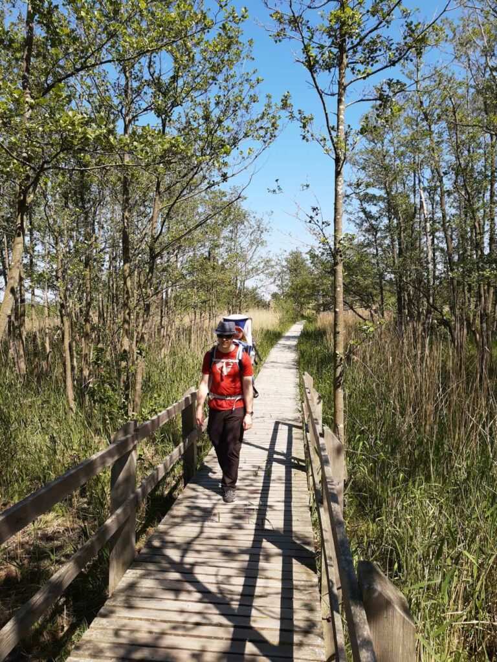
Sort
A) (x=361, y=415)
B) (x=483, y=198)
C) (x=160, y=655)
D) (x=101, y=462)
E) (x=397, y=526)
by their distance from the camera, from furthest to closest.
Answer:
(x=483, y=198), (x=361, y=415), (x=397, y=526), (x=101, y=462), (x=160, y=655)

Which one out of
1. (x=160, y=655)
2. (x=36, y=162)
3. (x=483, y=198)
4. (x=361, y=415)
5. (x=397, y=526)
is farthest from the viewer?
(x=483, y=198)

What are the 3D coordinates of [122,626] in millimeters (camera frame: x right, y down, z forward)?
(-745, 1753, 2541)

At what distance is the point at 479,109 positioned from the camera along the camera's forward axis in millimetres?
10398

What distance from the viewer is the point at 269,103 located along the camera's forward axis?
604 cm

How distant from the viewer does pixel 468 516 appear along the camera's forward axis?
3.18m

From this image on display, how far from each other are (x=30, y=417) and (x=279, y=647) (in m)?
4.44

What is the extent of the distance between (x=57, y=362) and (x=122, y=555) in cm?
555

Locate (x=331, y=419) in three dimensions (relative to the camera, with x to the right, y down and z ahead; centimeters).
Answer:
(123, 133, 641)

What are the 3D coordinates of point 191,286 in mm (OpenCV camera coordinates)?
(-1529, -1197, 11586)

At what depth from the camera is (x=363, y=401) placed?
6.04 m

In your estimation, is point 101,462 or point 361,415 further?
point 361,415

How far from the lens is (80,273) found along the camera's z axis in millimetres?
6645

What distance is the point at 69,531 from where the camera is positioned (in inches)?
164

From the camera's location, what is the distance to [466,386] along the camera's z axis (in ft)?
15.0

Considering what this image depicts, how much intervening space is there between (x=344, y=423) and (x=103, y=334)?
475cm

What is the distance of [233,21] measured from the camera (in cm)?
539

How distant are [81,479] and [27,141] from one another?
268 cm

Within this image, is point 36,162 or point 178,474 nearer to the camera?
point 36,162

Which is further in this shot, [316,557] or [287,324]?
[287,324]

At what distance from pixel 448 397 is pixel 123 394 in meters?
3.98

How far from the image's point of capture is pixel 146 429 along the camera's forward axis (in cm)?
349

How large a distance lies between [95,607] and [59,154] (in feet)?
11.8
